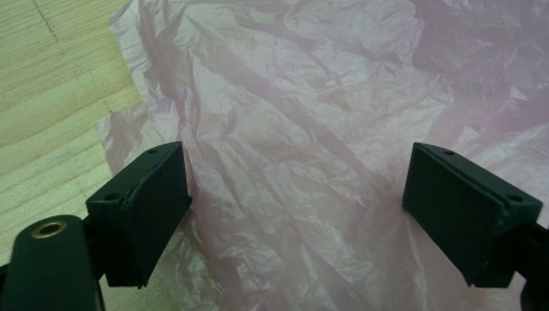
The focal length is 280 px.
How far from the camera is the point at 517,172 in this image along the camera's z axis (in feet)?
0.354

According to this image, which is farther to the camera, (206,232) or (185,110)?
(185,110)

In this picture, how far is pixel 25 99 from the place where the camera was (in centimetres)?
12.2

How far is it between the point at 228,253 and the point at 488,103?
0.413 ft

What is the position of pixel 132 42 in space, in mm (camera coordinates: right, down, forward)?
(-70, -56, 138)

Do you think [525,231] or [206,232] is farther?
[206,232]

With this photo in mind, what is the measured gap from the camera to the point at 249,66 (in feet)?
0.430

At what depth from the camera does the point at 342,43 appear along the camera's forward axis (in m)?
0.138

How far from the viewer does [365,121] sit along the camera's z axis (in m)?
0.118

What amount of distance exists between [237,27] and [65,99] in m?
0.086

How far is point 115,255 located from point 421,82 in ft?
0.437

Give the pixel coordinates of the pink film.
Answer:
(298,149)

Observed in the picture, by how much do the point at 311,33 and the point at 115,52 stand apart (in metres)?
0.096

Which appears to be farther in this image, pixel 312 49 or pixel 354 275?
pixel 312 49

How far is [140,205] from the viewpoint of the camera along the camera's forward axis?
0.214 ft

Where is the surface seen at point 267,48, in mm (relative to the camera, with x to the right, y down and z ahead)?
(-3, -52, 136)

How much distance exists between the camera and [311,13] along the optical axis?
0.147 m

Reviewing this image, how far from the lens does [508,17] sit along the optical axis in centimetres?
14.6
